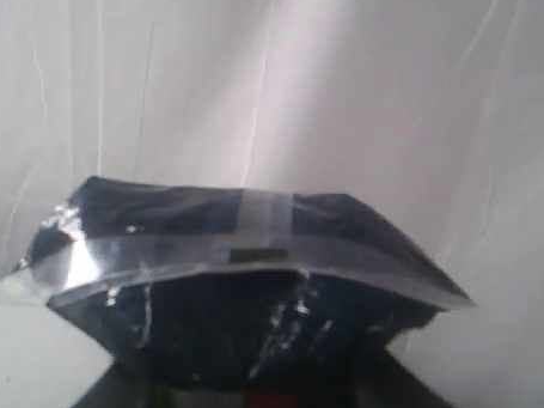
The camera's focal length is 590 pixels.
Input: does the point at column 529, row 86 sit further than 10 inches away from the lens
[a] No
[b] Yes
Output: b
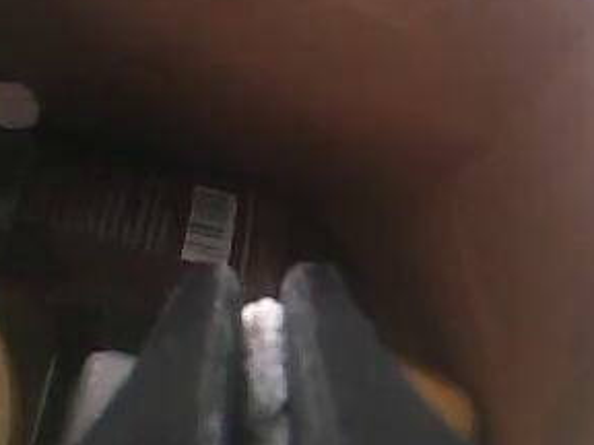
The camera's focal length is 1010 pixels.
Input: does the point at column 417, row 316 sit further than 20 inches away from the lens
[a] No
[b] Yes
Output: a
